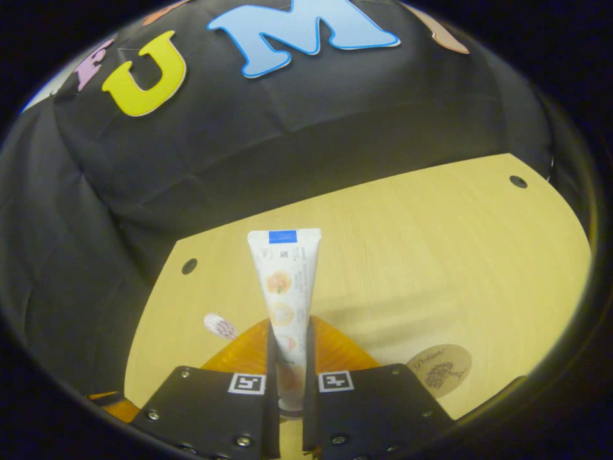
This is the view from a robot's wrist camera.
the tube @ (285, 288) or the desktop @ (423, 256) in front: the tube
